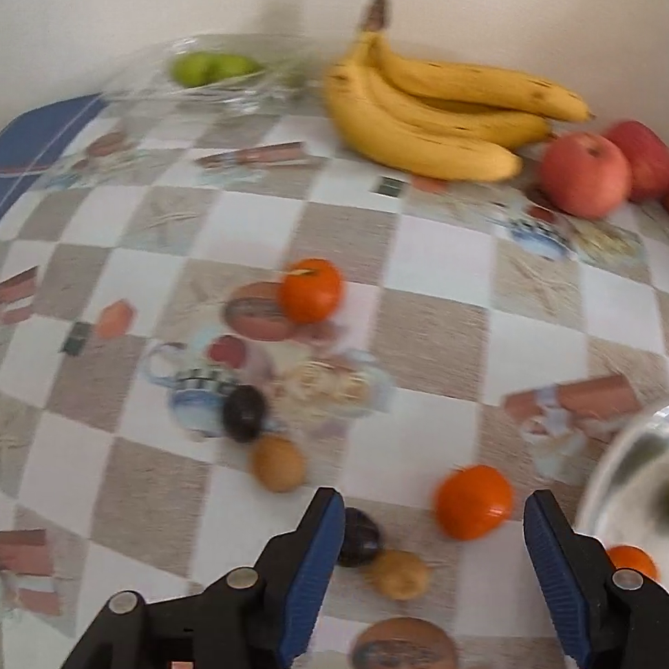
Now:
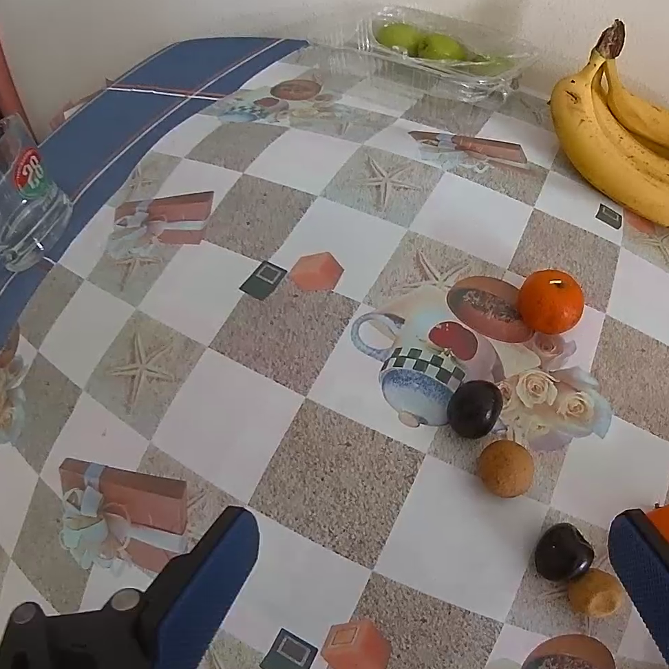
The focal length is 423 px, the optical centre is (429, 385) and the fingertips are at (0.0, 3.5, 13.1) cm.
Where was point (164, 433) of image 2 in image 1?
[24, 492]
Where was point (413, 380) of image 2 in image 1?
[196, 398]
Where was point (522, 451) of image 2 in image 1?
[282, 445]
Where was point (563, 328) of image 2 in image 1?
[325, 313]
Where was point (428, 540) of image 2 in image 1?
[229, 544]
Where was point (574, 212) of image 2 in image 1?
[349, 193]
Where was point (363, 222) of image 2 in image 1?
[150, 261]
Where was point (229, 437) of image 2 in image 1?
[67, 484]
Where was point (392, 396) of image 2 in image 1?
[181, 417]
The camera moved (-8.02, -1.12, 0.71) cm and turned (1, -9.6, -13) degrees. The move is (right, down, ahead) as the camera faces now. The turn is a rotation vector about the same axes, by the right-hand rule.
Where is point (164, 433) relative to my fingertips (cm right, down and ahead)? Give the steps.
Match in image 1: (24, 492)
Lens distortion: too large to triangulate
Estimated depth ≈ 18.6 cm
Right of the camera ≈ -13.7 cm
Down from the camera ≈ 2.4 cm
Offset = (right, down, depth) − fingertips = (-13.7, 2.4, 18.6) − (0.0, 3.5, 13.1) = (-13.7, -1.1, 5.5) cm
Would closing now pinch that exact spot? no
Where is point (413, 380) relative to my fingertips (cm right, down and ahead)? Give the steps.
Match in image 1: (196, 398)
Lens distortion: too large to triangulate
Estimated depth ≈ 21.2 cm
Right of the camera = (x − centre x) × depth / focal length = (413 − 429) × 21.2 / 423 = -0.8 cm
Down from the camera = (y − centre y) × depth / focal length = (380 − 385) × 21.2 / 423 = -0.3 cm
Offset = (right, down, depth) − fingertips = (-0.8, -0.3, 21.2) − (0.0, 3.5, 13.1) = (-0.8, -3.8, 8.1) cm
Would closing now pinch that exact spot? no
